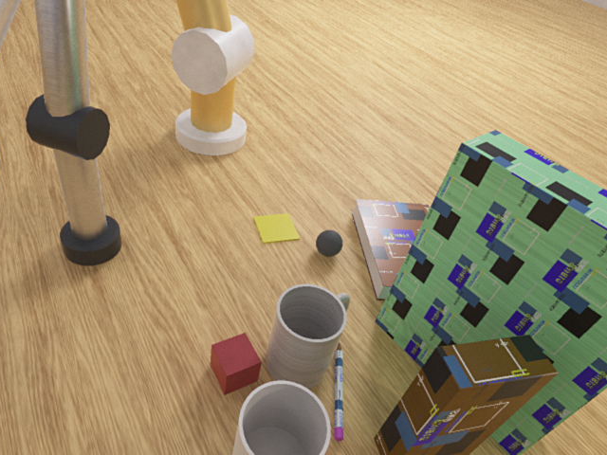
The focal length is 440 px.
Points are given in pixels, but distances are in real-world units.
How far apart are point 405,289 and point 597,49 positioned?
1800 millimetres

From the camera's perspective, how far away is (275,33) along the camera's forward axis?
4.417 feet

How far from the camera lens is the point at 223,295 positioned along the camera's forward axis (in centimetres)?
56.7

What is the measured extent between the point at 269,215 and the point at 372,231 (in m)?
0.162

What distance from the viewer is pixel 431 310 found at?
1.635 ft

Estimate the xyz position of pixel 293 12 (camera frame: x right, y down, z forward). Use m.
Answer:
(-0.036, -0.754, 1.535)

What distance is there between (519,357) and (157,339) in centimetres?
37.0

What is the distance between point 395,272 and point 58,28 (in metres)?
0.485

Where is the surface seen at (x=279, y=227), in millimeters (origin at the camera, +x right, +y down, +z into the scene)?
(-38, 1, 679)

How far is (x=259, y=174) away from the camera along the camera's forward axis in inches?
30.72

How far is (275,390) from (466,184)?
10.10 inches

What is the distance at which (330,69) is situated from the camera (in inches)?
47.28

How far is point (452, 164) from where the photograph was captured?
417 mm

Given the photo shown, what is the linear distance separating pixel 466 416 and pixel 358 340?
193 mm

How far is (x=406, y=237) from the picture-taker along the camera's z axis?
0.674m

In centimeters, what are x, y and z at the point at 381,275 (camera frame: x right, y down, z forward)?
(10.6, 6.5, 60.4)

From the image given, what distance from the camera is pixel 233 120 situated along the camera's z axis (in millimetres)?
837

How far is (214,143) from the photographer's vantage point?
30.62 inches
